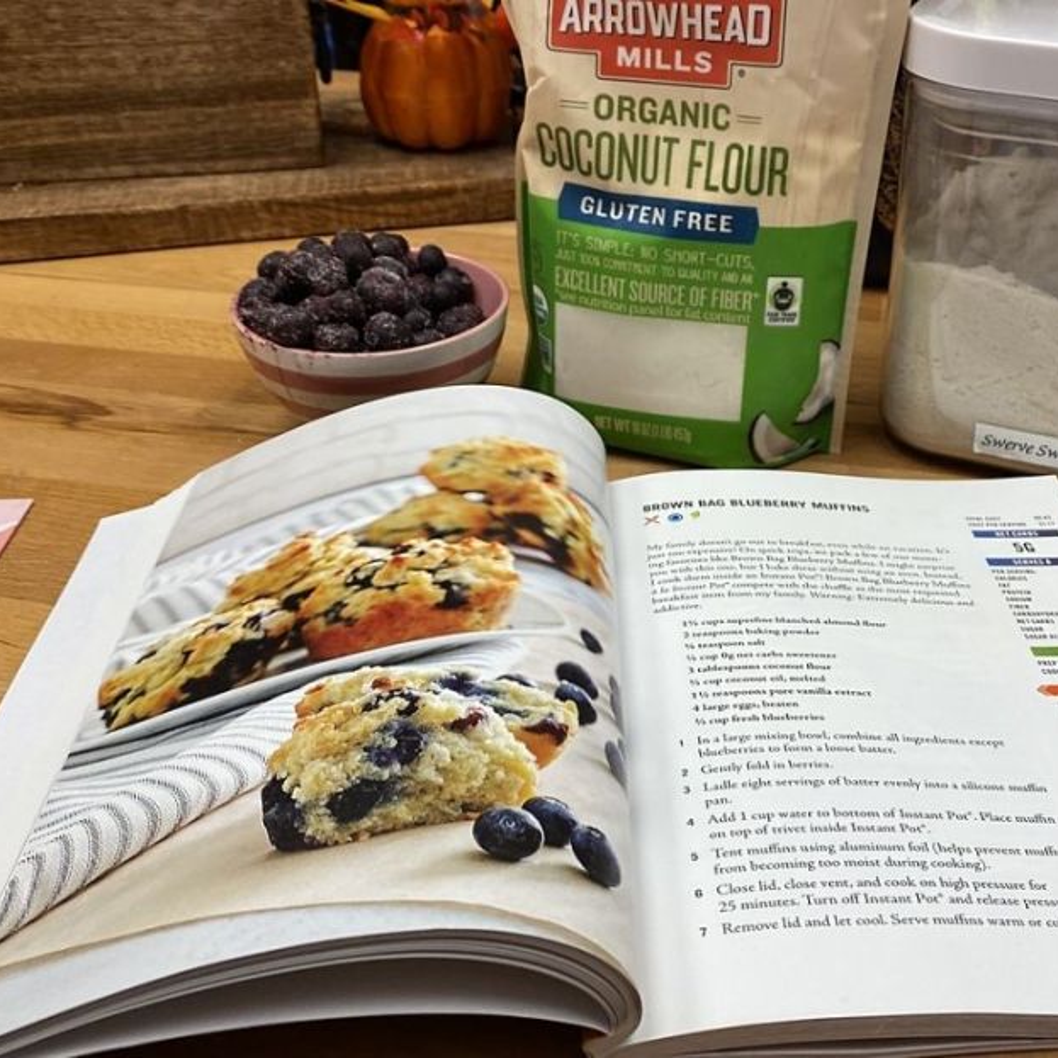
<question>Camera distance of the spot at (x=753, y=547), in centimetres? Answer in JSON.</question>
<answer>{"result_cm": 63.4}</answer>
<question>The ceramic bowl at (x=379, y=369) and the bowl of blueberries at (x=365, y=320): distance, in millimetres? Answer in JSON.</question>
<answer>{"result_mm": 25}</answer>
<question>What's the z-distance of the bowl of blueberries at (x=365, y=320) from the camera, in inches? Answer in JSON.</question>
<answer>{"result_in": 27.1}</answer>
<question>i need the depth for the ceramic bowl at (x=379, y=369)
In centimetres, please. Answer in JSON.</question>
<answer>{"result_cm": 67.8}</answer>
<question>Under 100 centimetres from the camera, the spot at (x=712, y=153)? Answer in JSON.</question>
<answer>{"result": true}</answer>
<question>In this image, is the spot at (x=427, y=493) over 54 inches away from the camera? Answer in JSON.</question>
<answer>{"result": false}</answer>
